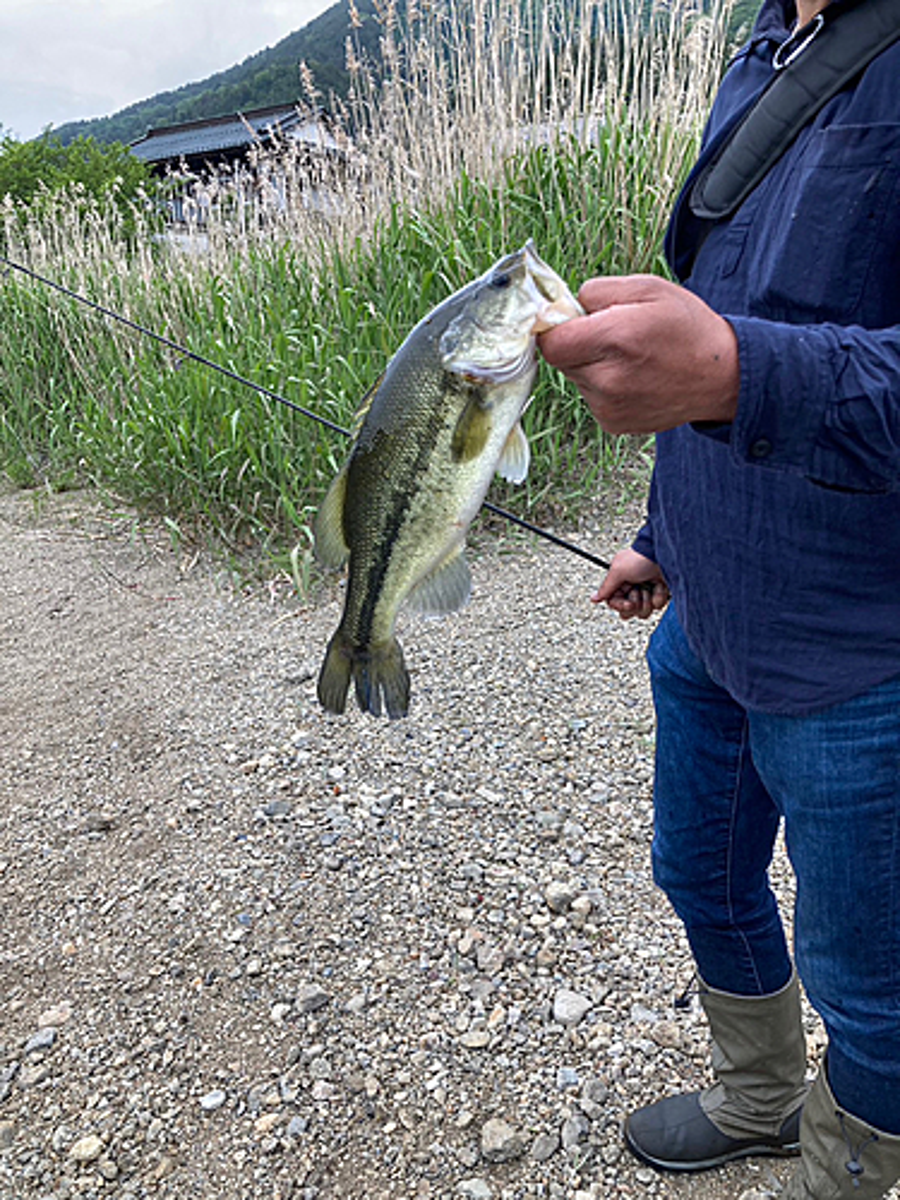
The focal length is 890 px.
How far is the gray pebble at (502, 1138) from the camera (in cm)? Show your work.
Endpoints: (498, 1118), (498, 1164)
Actual span ~ 10.0 cm
Span in pixels = 1164 - 1118 = 46 px
Distance from the camera = focal length * actual span / span in pixels = 890 * 10.0 / 46 = 193.5 cm
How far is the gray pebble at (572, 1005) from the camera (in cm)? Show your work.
Endpoints: (552, 1008), (592, 1008)
Actual span ~ 10.2 cm
Span in pixels = 592 - 552 = 40 px
Distance from the camera = focal length * actual span / span in pixels = 890 * 10.2 / 40 = 226.9 cm
